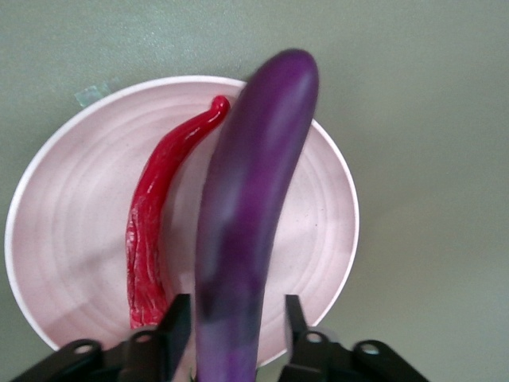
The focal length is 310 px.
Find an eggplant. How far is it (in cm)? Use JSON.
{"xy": [266, 127], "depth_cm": 16.0}
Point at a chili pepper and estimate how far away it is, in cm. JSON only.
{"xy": [147, 298], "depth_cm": 17.3}
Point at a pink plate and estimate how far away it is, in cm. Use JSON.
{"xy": [67, 212], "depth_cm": 16.9}
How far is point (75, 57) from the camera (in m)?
0.157
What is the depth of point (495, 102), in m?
0.237
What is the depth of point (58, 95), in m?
0.160
